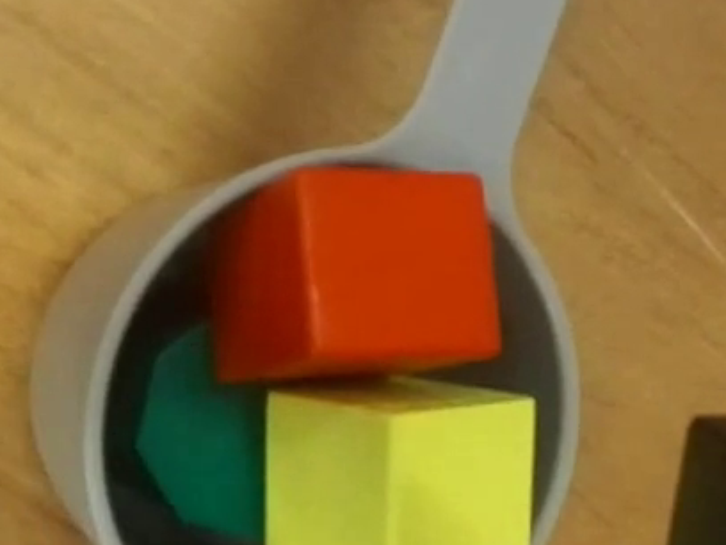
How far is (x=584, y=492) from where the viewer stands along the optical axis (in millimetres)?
309

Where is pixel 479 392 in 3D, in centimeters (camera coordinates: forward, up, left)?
(21.6, -1.9, -1.8)

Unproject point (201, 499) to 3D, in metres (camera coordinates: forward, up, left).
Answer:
(0.217, -0.038, 0.027)

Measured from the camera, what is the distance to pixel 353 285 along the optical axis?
19.2 centimetres

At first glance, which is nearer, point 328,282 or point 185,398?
point 328,282

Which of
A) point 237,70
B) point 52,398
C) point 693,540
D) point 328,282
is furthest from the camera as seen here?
point 237,70

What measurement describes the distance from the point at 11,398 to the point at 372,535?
0.259 ft

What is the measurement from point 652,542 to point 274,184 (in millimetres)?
164

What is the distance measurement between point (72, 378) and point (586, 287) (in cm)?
13.9

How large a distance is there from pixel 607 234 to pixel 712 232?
29 millimetres

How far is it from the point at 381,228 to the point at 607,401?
0.13m

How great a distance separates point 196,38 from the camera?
255 mm

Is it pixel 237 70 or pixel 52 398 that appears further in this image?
pixel 237 70

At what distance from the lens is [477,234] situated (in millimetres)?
204

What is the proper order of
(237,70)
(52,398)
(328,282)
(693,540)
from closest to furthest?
(693,540), (328,282), (52,398), (237,70)

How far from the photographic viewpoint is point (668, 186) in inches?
12.36

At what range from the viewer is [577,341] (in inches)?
11.99

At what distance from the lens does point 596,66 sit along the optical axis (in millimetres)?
302

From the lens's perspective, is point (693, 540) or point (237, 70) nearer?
point (693, 540)

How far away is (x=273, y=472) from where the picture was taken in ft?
0.71

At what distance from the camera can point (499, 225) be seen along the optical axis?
8.68 inches

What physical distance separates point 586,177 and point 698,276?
3.9 cm

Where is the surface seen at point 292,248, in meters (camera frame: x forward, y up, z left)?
(0.192, 0.003, 0.010)
